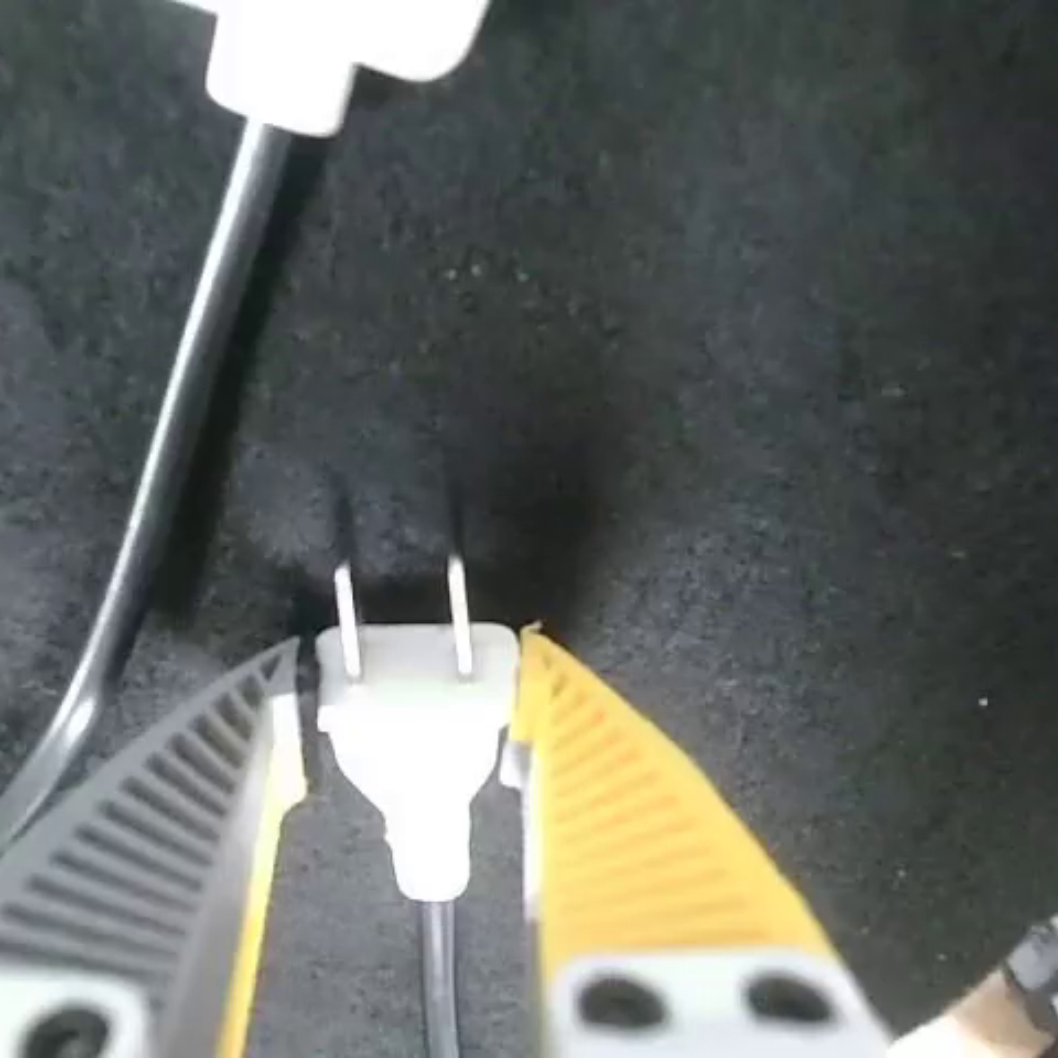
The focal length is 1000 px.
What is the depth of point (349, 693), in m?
0.112
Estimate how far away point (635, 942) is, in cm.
8.2
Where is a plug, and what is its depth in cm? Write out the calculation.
Location: (408, 741)
Endpoints: (415, 625), (423, 903)
Size in the image = sqrt((423 - 415)^2 + (903 - 625)^2) = 278 px
Real size ≈ 3.4 cm
Depth = focal length * real size / size in the image = 1000 * 3.4 / 278 = 12.2 cm
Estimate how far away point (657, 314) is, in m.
0.106
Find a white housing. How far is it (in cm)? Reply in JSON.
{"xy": [342, 51], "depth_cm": 8.4}
